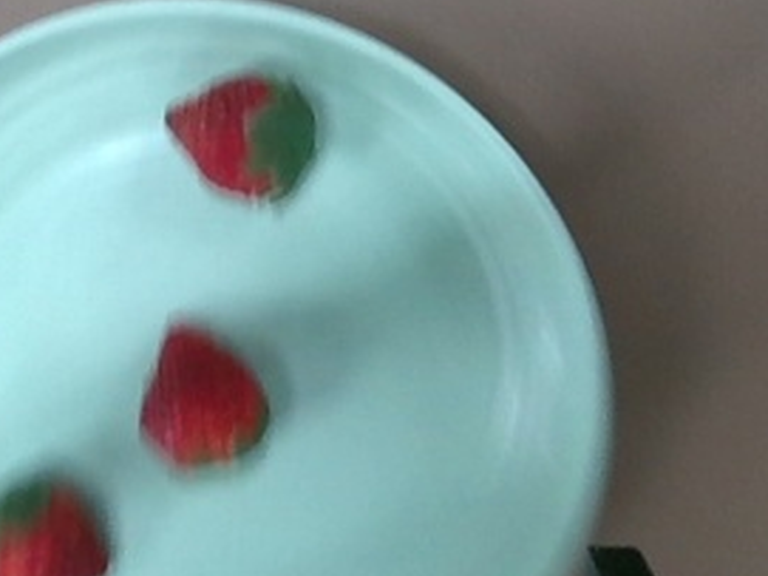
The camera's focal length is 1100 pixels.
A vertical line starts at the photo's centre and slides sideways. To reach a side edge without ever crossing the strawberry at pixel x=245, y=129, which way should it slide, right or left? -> right
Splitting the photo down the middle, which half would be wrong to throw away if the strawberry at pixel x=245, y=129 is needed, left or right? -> left
